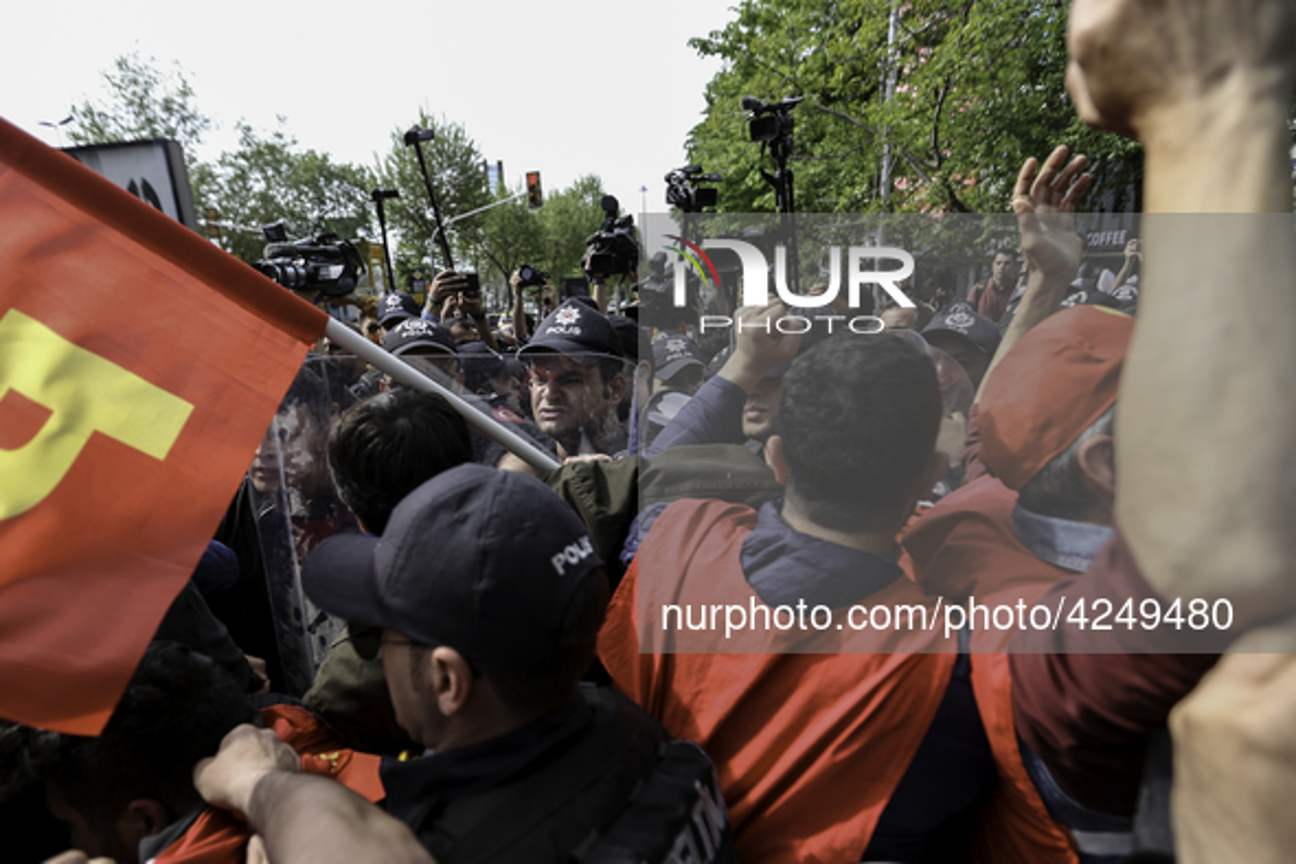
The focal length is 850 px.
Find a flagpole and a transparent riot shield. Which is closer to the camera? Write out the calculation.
Flagpole: at (433, 387), depth ≈ 136.2 cm
Transparent riot shield: at (319, 505), depth ≈ 167.6 cm
Compare the depths: 136.2 < 167.6
Closer: flagpole
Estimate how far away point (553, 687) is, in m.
0.90
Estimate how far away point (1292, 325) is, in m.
0.57
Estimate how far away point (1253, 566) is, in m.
0.59
